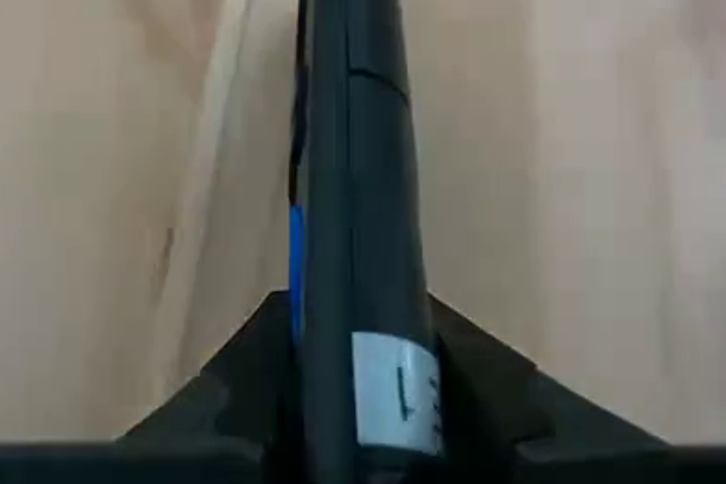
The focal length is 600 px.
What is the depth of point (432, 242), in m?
0.15
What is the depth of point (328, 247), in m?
0.08
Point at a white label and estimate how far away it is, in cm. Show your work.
Pixel: (397, 379)
Edges: (394, 336), (400, 447)
Span in the image = √((400 - 394)² + (447 - 336)²) = 111 px
Actual span ≈ 1.3 cm
Depth = focal length × actual span / span in the image = 600 × 1.3 / 111 = 7.0 cm
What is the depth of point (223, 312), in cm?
13.1
